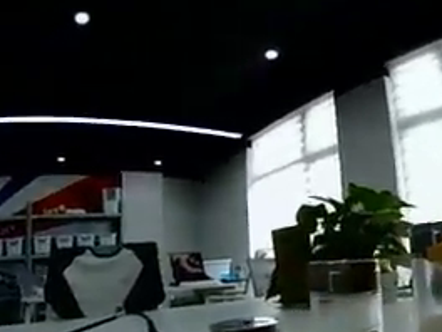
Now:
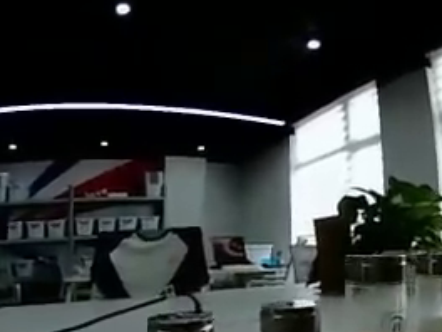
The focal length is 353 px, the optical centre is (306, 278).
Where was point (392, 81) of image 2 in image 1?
[350, 91]
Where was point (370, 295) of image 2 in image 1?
[340, 308]
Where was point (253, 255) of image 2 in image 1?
[212, 270]
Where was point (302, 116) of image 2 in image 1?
[259, 128]
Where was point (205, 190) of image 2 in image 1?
[162, 205]
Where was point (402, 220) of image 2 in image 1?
[363, 228]
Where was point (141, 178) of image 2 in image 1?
[98, 194]
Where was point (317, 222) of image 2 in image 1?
[275, 233]
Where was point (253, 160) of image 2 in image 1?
[210, 174]
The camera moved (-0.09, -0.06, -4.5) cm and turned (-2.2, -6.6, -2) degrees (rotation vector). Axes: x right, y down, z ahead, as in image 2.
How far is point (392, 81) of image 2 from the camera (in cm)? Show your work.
Same point in image 1: (350, 91)
Lens distortion: too large to triangulate
Estimated depth ≈ 291.4 cm
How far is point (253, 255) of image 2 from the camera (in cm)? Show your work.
Same point in image 1: (212, 270)
Lens distortion: small
Without the rotation = (212, 270) rotated by (2.2, 6.6, 2) degrees = (255, 254)
Parallax in x = 255 - 253 = 2 px, too small to triangulate
Estimated depth ≈ 367.0 cm
